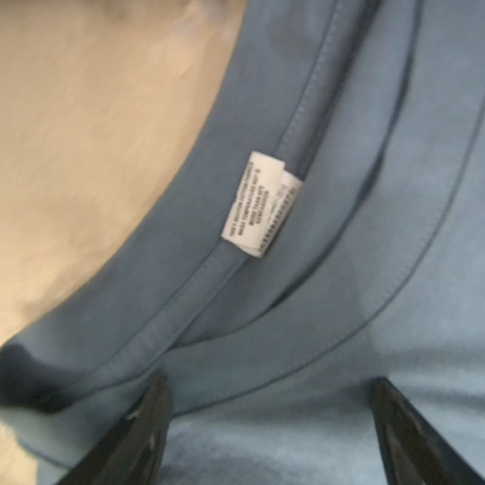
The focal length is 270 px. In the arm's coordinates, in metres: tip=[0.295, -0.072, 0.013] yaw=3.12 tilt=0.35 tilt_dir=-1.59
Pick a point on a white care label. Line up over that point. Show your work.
White care label: pixel (260, 203)
Going straight down, the gripper lands at: (269, 391)
Gap right in the picture ≈ -0.002 m
Gap up in the picture ≈ 0.061 m
Picture right, in the arm's axes = (cos(yaw), sin(yaw)) = (cos(3.12), sin(3.12)) = (-1.000, 0.022)
Picture up, in the arm's axes = (-sin(yaw), cos(yaw)) = (-0.022, -1.000)
Move = gap right × picture right + gap up × picture up = -0.002 × (-1.000, 0.022) + 0.061 × (-0.022, -1.000) = (0.001, -0.061) m
Goal = tip + move = (0.295, -0.072) + (0.001, -0.061) = (0.296, -0.133) m
Distance to move = √(0.001² + (-0.061)²) = 0.061 m
Lined up before moving (within 0.02 m)? 0.061 ≥ 0.02, so no
